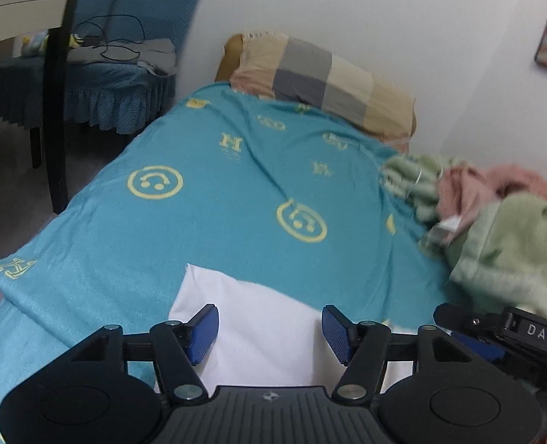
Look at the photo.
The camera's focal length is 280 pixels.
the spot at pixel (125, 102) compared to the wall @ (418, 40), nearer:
the spot at pixel (125, 102)
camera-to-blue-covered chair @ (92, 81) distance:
66.8 centimeters
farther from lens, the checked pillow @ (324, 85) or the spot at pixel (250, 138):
the checked pillow @ (324, 85)
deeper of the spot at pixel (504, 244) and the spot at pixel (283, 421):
the spot at pixel (504, 244)
